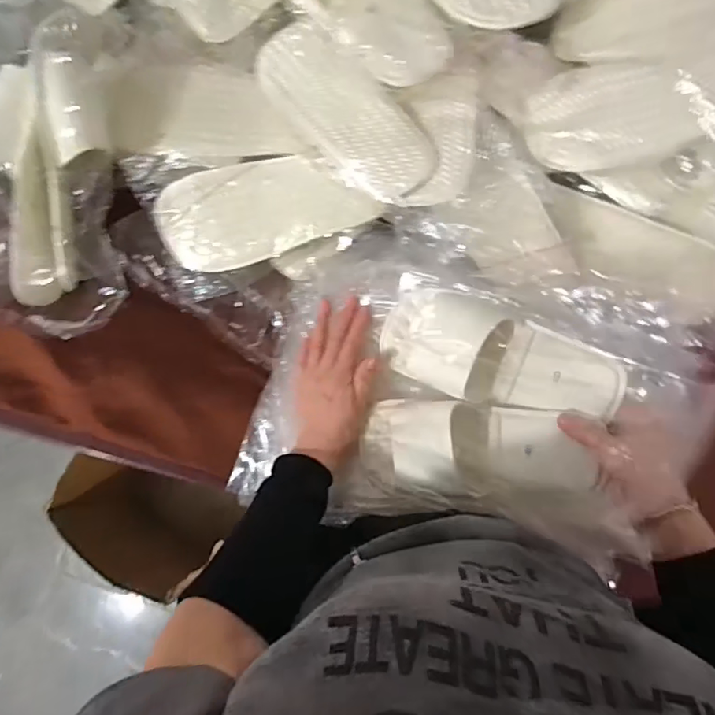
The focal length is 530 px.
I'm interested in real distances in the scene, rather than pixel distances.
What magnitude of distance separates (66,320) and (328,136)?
14.87 inches

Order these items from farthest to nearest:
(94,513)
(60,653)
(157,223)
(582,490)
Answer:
(60,653), (94,513), (157,223), (582,490)

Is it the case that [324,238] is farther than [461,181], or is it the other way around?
[324,238]

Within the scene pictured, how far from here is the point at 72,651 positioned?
125.3 cm

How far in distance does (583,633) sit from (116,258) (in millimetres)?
562

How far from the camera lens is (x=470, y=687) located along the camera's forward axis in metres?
0.222

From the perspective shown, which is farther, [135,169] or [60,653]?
[60,653]

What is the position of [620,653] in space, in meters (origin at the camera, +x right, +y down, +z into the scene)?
(0.128, 0.145, 0.250)

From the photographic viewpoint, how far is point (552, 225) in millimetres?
537

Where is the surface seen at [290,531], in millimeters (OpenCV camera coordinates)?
(-61, 162, 492)

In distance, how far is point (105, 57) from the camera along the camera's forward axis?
0.574 metres

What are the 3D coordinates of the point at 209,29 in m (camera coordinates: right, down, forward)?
(-0.159, -0.353, 0.576)

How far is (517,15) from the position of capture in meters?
0.477

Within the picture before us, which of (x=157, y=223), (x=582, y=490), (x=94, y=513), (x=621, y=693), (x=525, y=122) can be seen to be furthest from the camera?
(x=94, y=513)

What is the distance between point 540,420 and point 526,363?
55mm

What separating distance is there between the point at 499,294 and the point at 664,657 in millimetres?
337

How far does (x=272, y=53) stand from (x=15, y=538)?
1.376 metres

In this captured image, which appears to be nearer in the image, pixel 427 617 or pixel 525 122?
pixel 427 617

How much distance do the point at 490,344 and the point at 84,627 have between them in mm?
1270

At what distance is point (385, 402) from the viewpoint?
55.4 centimetres

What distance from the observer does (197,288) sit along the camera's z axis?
1.999 feet

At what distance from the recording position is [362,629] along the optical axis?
24.7 centimetres

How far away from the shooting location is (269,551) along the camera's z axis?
480mm
